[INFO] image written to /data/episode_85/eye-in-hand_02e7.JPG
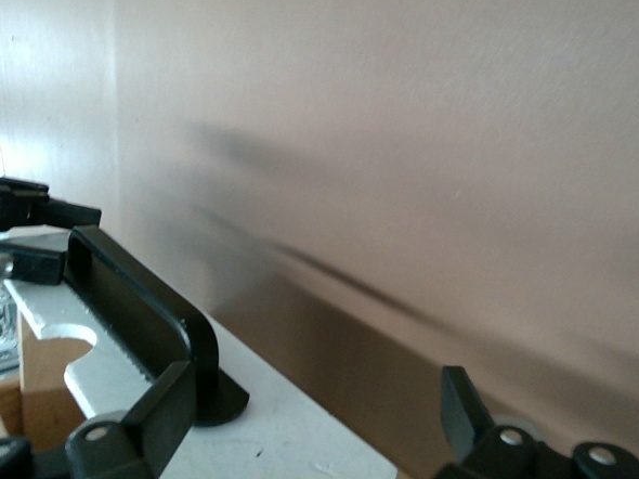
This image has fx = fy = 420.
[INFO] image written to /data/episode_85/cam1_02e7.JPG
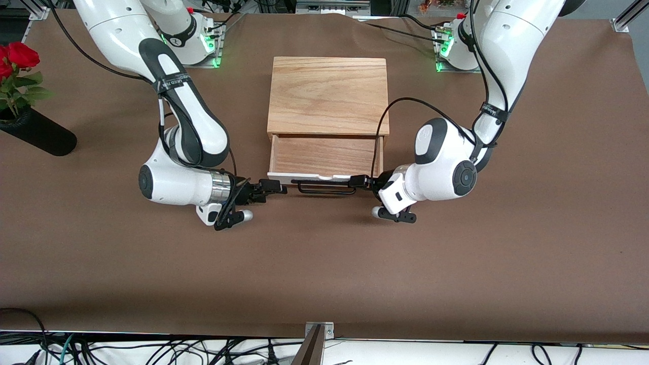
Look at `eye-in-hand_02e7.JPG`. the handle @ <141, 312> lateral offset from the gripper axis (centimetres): 12.1 left
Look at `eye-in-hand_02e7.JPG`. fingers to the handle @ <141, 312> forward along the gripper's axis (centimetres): 10.4
